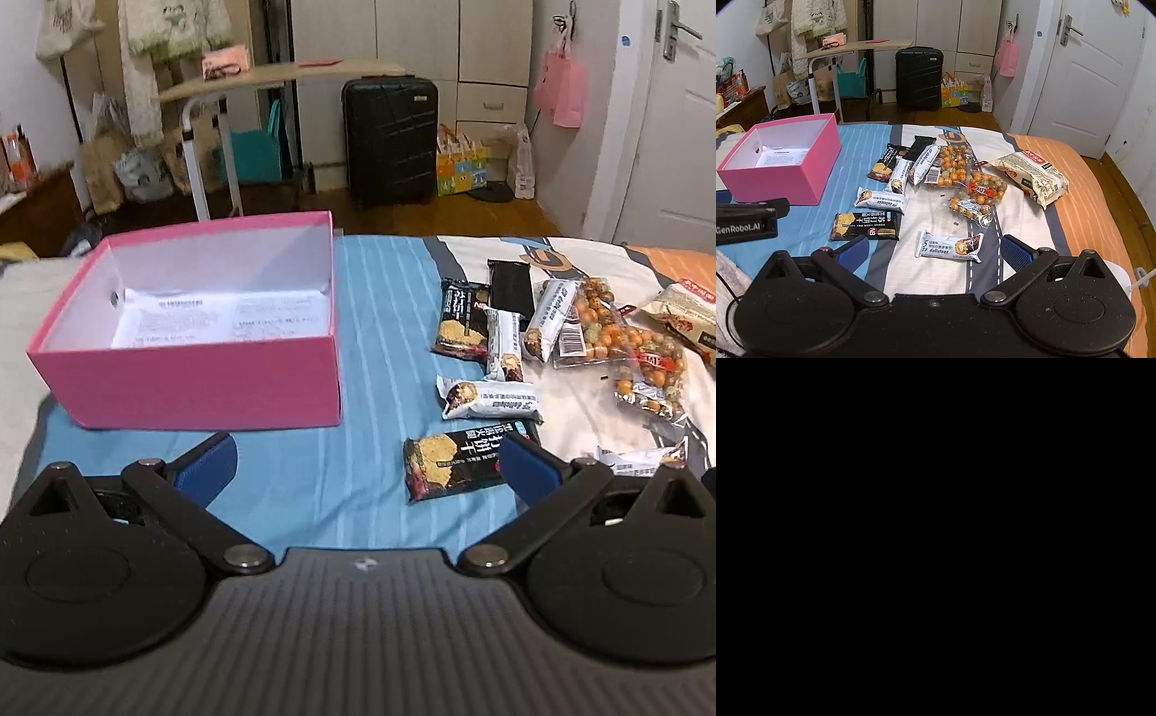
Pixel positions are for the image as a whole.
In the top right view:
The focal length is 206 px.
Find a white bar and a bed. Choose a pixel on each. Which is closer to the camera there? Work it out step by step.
White bar: pixel (950, 246), depth ≈ 30.0 cm
Bed: pixel (1087, 220), depth ≈ 36.1 cm
Compare the depths: 30.0 < 36.1
Closer to the camera: white bar
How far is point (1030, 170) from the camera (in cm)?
39.8
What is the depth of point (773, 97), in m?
1.25
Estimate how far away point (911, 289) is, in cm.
27.4
